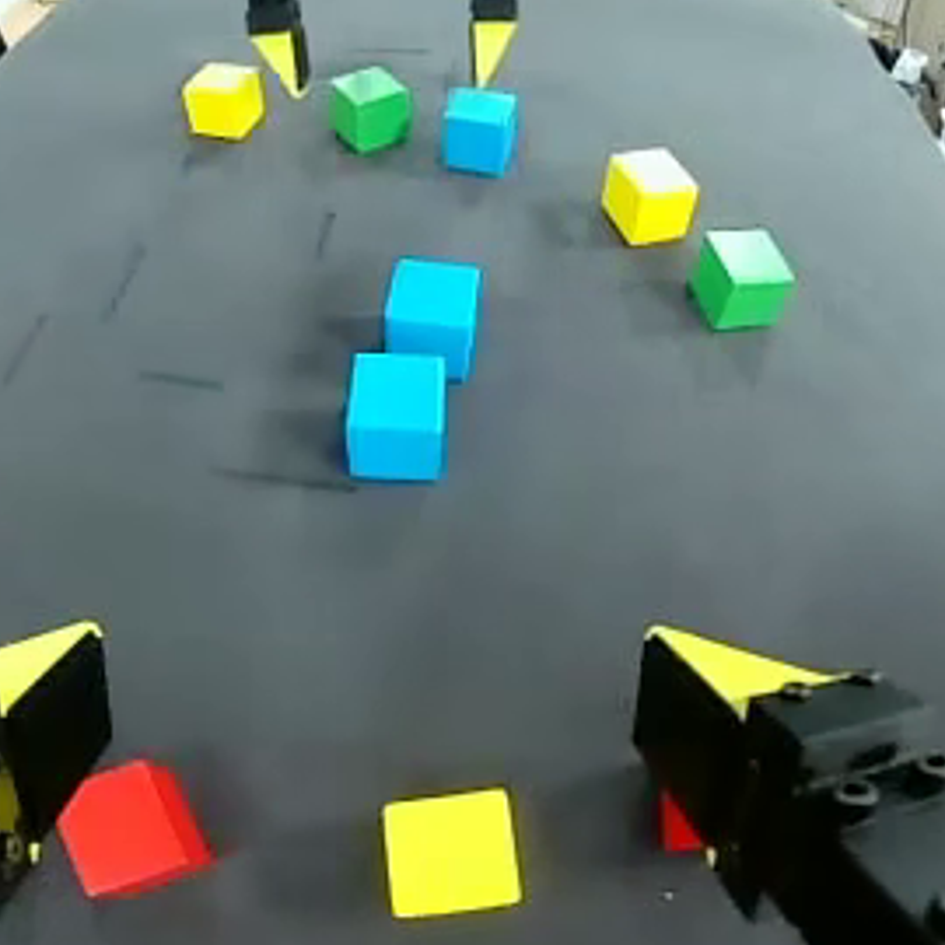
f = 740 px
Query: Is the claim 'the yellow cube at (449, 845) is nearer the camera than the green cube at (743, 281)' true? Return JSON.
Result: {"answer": "yes"}
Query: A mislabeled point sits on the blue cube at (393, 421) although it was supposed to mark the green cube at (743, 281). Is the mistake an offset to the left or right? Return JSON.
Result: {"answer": "left"}
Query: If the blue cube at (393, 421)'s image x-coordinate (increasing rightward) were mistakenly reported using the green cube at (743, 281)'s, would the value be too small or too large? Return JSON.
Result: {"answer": "too large"}
